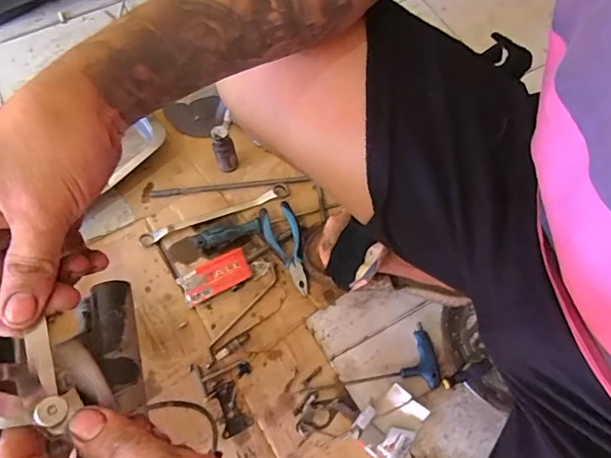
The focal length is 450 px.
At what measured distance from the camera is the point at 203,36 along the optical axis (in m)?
0.27

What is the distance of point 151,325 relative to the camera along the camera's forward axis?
0.71 metres

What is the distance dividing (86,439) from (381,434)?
526mm

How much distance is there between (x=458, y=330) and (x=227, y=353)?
1.185ft

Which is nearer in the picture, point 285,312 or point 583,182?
point 583,182

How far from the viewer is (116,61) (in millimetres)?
239

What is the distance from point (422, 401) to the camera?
667 mm

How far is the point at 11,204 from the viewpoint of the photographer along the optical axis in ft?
0.69

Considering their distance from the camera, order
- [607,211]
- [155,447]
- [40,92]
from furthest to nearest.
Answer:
[607,211] → [40,92] → [155,447]

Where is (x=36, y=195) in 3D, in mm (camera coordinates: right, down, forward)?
(-122, -15, 208)

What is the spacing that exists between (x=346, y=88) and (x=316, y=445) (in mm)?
505

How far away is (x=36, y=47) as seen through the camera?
99.4cm

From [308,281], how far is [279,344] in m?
0.11

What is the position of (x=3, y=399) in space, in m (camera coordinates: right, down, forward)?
(-0.134, 0.076, 0.205)

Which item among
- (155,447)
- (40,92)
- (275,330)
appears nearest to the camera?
(155,447)

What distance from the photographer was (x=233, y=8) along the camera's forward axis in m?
0.28

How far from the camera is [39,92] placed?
21.4 cm

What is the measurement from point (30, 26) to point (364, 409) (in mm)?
1067

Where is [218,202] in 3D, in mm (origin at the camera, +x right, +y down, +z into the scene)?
(-154, -48, 805)

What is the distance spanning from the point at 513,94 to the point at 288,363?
486 mm

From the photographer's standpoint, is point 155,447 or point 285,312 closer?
point 155,447

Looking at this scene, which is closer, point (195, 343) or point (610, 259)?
point (610, 259)

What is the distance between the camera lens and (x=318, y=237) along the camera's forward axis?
0.75 metres
